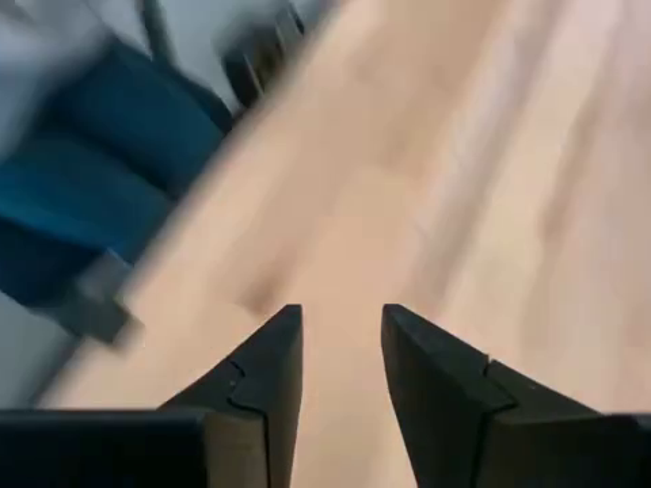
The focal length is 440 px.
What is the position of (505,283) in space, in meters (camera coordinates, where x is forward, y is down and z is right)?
(0.277, 0.025, 0.110)

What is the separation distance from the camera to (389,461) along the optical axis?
0.774ft

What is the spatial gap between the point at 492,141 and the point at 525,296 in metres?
0.12

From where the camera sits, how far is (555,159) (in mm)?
317

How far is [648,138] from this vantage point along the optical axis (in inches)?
12.47

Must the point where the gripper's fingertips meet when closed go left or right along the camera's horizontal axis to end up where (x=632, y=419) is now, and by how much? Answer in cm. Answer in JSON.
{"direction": "right", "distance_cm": 2.2}

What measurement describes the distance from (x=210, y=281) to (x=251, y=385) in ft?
0.80

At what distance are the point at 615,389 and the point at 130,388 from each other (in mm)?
280

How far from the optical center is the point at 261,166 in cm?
34.2

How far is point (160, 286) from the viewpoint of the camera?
11.83 inches

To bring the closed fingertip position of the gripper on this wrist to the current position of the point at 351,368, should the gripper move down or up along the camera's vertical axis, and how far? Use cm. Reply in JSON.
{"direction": "down", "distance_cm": 5.5}

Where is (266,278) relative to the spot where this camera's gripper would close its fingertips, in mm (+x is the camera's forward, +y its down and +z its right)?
(186, 4, -44)

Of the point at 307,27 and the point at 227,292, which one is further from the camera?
the point at 307,27

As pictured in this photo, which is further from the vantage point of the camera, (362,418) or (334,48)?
(334,48)

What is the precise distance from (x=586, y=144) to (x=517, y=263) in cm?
11.1

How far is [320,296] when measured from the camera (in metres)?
0.29

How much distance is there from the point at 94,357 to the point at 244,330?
0.10m

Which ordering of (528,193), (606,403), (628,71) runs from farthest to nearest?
1. (628,71)
2. (528,193)
3. (606,403)

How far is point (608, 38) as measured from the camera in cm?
36.7

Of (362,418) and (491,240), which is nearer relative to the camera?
(362,418)

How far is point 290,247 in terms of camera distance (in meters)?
0.30

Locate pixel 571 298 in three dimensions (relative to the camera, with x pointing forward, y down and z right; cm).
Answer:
(26.8, 3.3, 14.6)

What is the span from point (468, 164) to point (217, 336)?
0.698 ft

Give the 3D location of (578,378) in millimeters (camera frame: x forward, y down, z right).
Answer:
(247, 74, 138)

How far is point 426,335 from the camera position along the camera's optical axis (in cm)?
8.7

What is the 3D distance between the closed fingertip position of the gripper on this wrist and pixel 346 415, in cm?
16.0

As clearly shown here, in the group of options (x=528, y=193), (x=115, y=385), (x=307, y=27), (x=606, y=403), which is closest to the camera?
(x=606, y=403)
